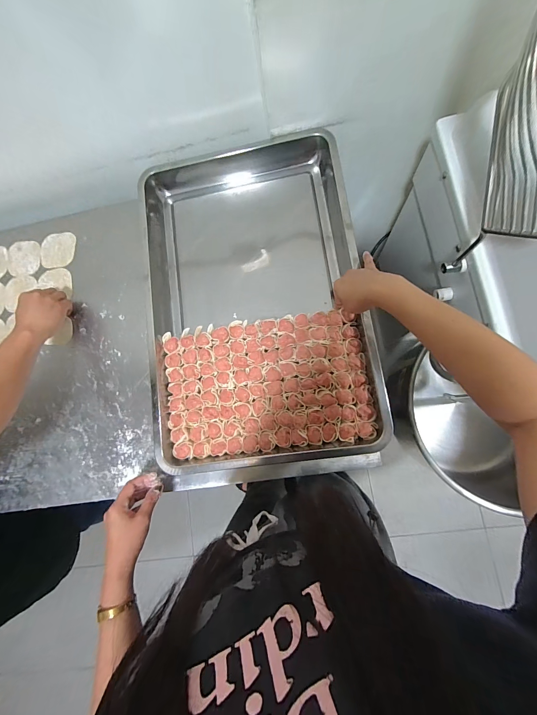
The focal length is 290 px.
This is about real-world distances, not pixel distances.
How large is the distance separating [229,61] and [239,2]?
0.230 ft

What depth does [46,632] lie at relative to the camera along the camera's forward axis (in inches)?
59.60

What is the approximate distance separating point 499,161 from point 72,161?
716mm

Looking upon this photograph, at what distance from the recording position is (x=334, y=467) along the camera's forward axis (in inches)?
19.89

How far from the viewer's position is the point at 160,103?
0.504 metres

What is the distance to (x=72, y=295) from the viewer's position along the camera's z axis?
0.616 meters

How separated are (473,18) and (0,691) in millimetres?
2698

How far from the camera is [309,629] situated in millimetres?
182

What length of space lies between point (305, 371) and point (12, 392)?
0.464m

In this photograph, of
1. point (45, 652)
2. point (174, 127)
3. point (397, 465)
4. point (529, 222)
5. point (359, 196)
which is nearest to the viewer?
point (529, 222)

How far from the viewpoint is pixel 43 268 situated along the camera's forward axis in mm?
631

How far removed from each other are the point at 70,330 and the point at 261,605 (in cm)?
61.4

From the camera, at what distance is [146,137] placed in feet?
1.790

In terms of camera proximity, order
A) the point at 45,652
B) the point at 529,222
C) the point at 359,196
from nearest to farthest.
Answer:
the point at 529,222 < the point at 359,196 < the point at 45,652

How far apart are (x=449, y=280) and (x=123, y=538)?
68.1cm

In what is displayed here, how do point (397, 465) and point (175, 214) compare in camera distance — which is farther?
point (397, 465)

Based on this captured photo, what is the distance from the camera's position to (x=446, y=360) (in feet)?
1.071

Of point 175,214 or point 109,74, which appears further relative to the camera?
point 175,214

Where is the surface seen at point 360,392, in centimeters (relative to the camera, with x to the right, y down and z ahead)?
(15.1, 5.7, 47.9)

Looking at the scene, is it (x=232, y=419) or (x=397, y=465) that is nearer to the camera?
(x=232, y=419)

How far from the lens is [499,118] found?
0.334 meters

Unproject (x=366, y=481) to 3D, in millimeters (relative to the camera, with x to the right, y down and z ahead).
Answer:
(411, 522, 1230)

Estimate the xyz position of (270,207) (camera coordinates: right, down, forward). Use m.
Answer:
(0.003, -0.300, 0.588)
